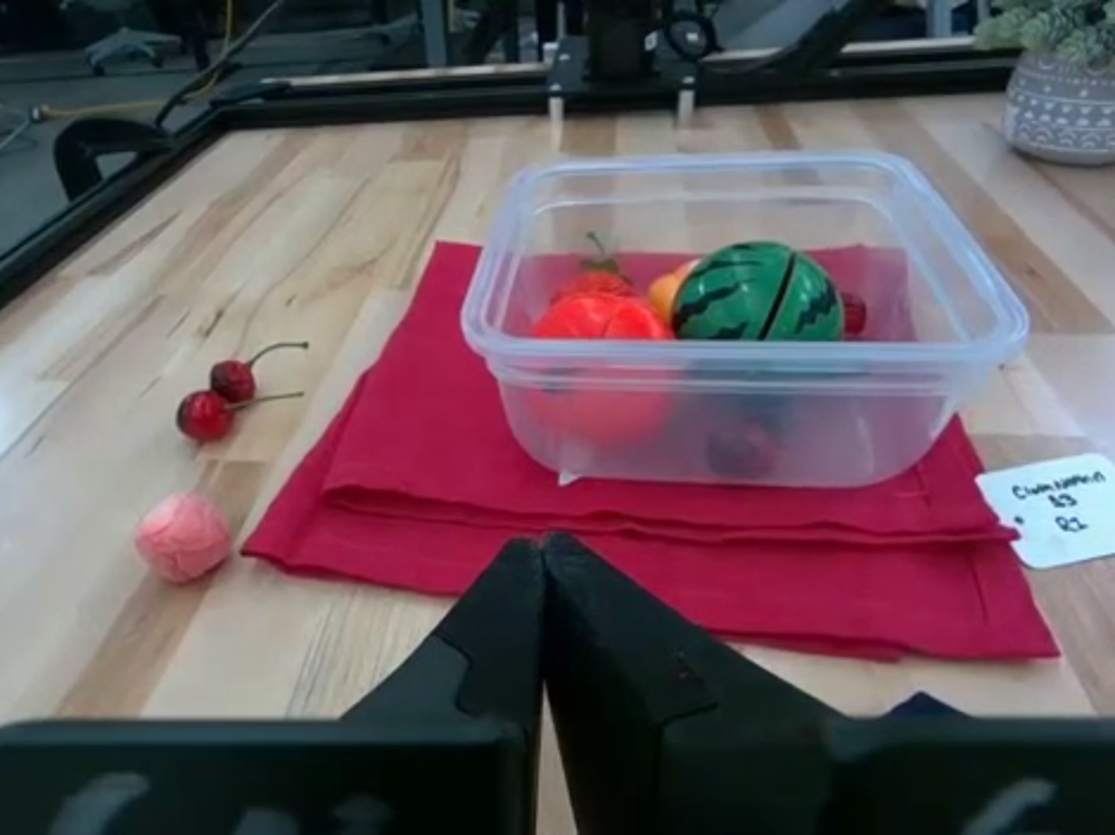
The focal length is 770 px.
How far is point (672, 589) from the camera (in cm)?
24.3
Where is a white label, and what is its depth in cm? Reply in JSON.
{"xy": [1078, 508], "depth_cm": 25.1}
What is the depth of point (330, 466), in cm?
29.2
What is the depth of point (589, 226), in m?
0.37
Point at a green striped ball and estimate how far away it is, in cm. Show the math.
Pixel: (757, 290)
Endpoints: (677, 290), (838, 290)
Size in pixels = 838 - 677 = 161 px
Physical size ≈ 5.6 cm
Depth = focal length · physical size / size in pixels = 770 · 5.6 / 161 = 26.8 cm
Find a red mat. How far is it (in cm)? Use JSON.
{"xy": [406, 485], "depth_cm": 28.3}
